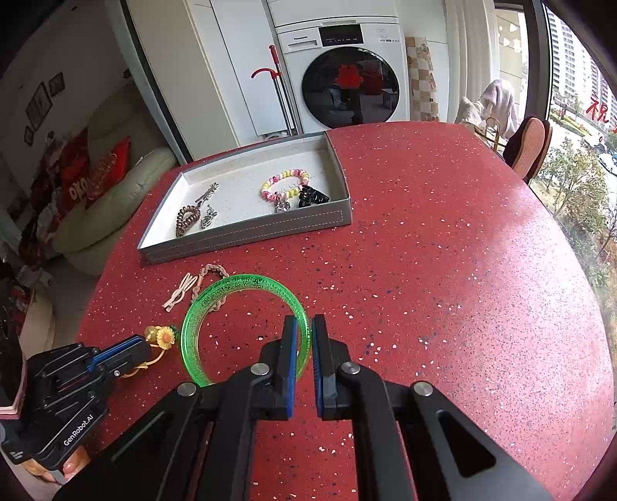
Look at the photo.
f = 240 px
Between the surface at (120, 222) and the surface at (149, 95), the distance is 607 mm.
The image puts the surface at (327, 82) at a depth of 898 mm.
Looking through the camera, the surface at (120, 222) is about 835 mm away.
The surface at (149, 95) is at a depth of 699 mm.
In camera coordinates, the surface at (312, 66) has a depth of 835 mm.
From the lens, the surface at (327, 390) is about 69 mm away.
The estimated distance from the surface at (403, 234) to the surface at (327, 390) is 207 mm.
